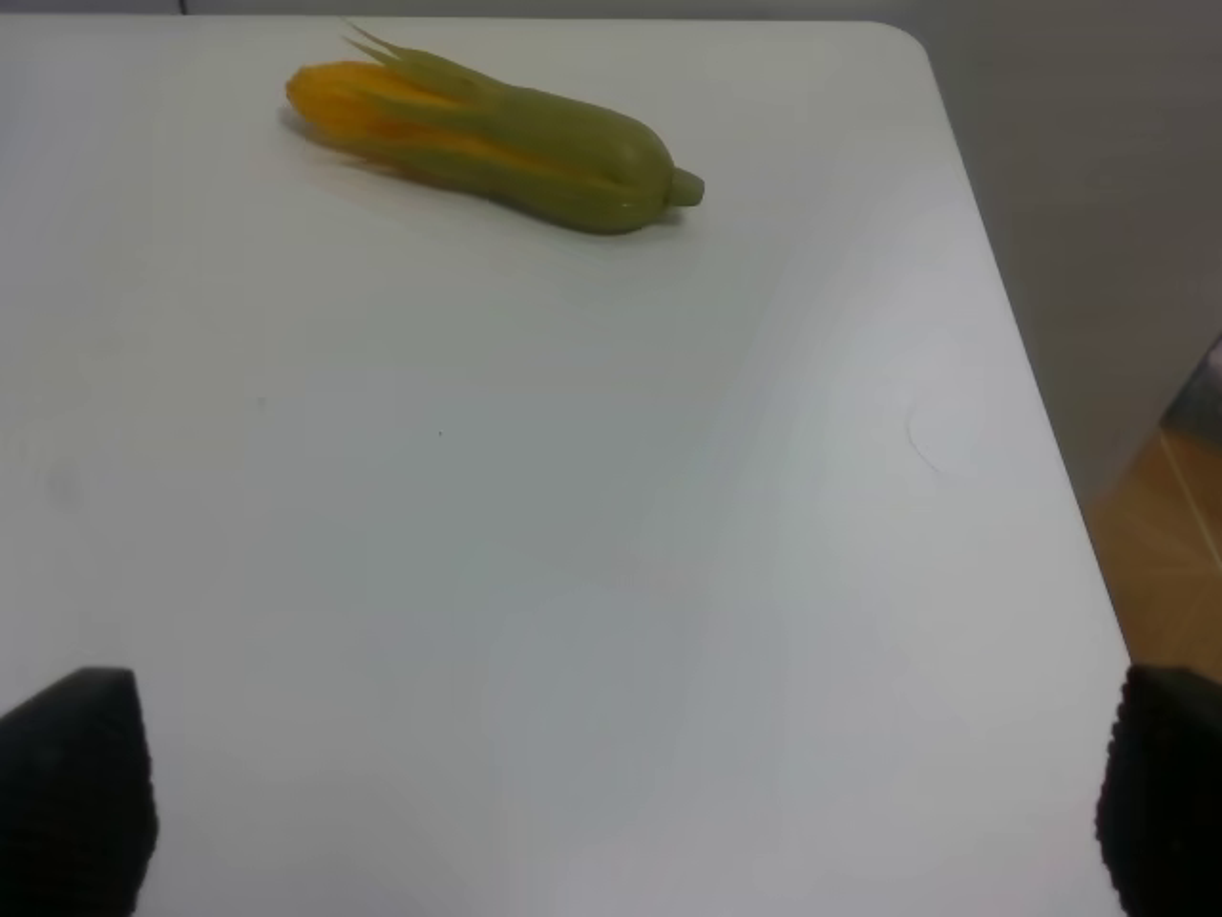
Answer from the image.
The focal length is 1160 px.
> Tell me how wide the corn cob is. (Unit: centimeters) Return JSON.
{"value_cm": 5.0}
> Give an estimate of the overall length of the corn cob. (Unit: centimeters) Return JSON.
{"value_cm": 19.4}
